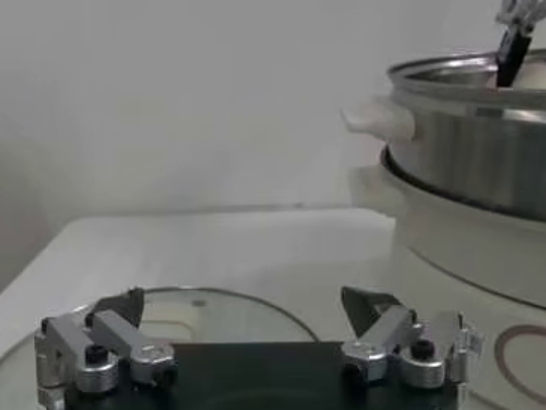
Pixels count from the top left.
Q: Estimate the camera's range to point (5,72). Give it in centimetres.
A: 66.3 cm from the camera.
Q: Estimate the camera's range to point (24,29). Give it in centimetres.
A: 64.2 cm from the camera.
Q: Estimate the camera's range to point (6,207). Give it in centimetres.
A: 73.7 cm from the camera.
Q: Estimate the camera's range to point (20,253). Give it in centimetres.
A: 76.5 cm from the camera.
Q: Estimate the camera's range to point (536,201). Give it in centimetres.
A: 29.0 cm from the camera.
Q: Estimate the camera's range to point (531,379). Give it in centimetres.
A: 32.6 cm from the camera.
